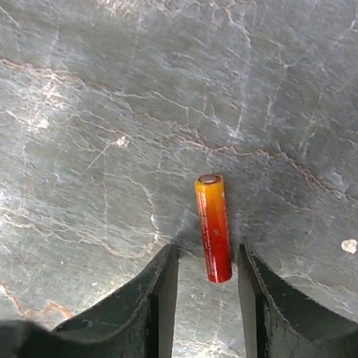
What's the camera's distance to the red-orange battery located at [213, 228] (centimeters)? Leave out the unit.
14.0
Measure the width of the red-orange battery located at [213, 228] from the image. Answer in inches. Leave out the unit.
0.4
